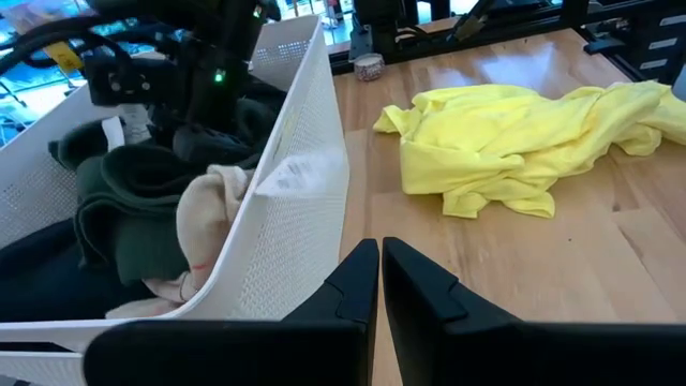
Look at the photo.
Is the distance from the camera to the surface at 166,156 smaller than the distance from the camera to the surface at 611,151? -> Yes.
Distance from camera to the surface at 352,245: does it exceed 0.3 m? -> Yes.
How far does the camera sit from the surface at 24,157? Use a full sentence. -> Seen from the camera, the surface at 24,157 lies at a depth of 0.354 m.
Of the two, the surface at 245,23 and the surface at 473,199, which is closest to the camera? Use a full sentence. -> Comparing the surface at 245,23 with the surface at 473,199, the nearer to the camera is the surface at 245,23.
Length of the straight line joining the surface at 473,199 and the surface at 245,23? Use a full sentence. -> Going straight from the surface at 473,199 to the surface at 245,23 covers 0.307 m.
Quick one: depth of the surface at 665,124? Use a full sentence. -> From the lens, the surface at 665,124 is about 0.402 m away.
